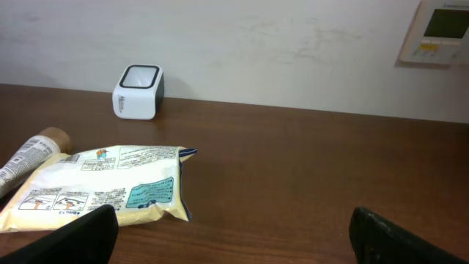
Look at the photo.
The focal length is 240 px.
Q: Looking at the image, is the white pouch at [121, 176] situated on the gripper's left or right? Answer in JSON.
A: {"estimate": "left"}
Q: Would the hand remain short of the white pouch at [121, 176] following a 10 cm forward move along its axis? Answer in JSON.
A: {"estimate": true}
